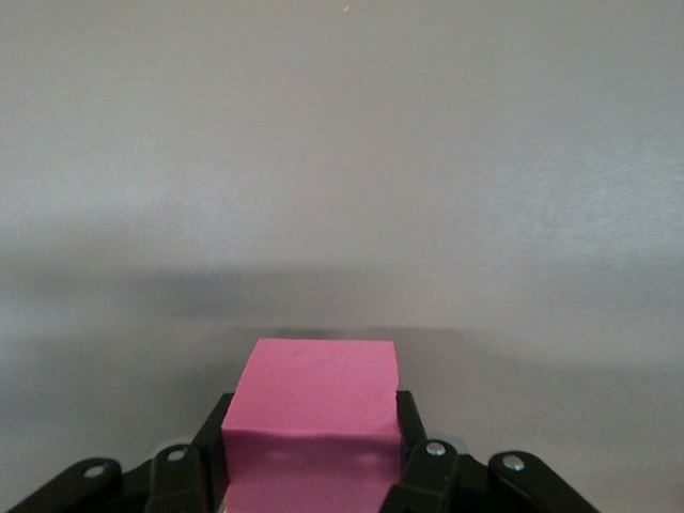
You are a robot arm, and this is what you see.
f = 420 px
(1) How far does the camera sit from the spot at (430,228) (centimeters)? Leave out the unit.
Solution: 24
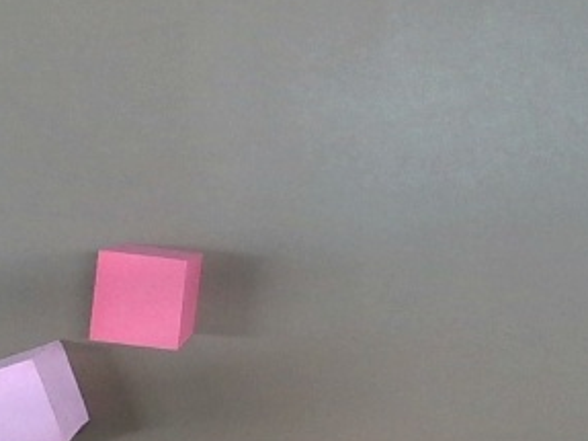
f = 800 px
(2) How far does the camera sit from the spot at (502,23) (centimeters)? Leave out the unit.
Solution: 56
